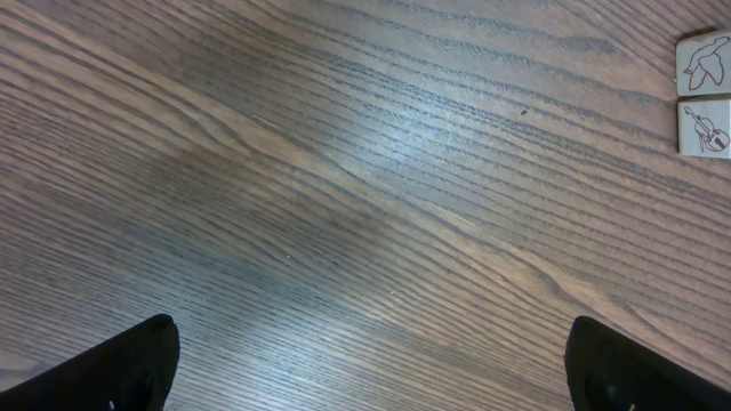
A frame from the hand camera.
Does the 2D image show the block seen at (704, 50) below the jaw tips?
No.
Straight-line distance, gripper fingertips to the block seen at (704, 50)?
Around 22.4 cm.
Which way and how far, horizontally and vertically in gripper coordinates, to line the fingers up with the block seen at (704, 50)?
Right: 17.1 cm, up: 6.1 cm.
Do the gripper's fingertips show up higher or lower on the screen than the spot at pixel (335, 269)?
Lower.
